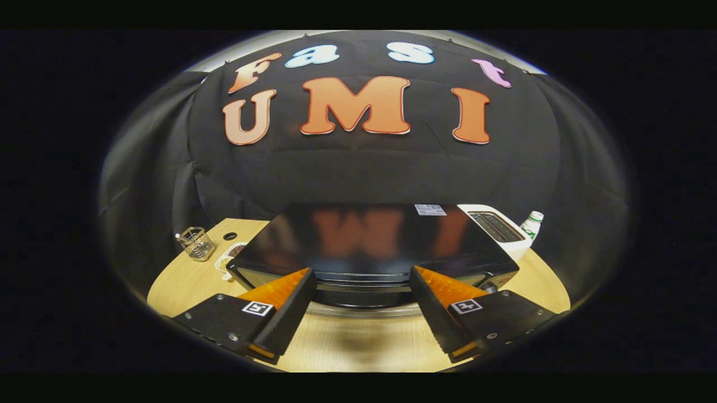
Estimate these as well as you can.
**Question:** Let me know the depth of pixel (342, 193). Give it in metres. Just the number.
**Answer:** 0.738

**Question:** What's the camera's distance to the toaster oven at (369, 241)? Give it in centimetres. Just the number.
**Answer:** 24.8

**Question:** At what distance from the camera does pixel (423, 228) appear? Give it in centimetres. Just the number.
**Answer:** 28.0

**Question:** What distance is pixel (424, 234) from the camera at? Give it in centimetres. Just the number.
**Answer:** 26.4

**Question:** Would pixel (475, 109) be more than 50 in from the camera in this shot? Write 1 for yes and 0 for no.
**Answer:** 0

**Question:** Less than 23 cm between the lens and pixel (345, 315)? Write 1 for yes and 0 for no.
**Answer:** 0

